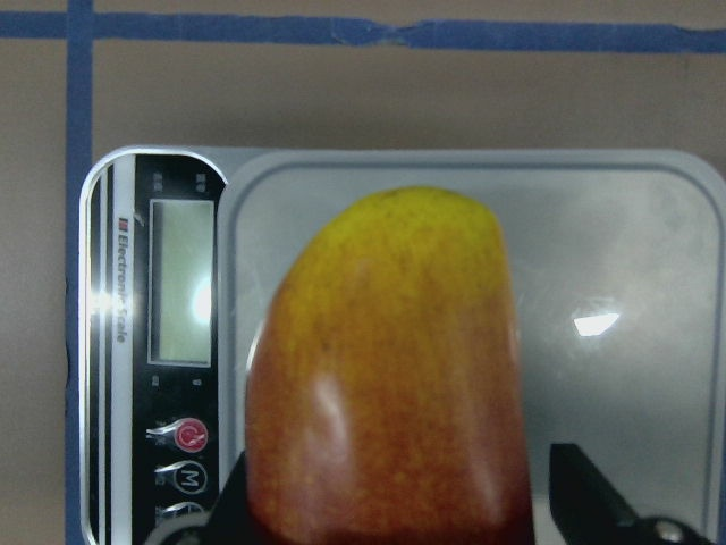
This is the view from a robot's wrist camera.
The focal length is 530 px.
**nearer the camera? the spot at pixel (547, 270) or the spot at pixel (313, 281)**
I'd say the spot at pixel (313, 281).

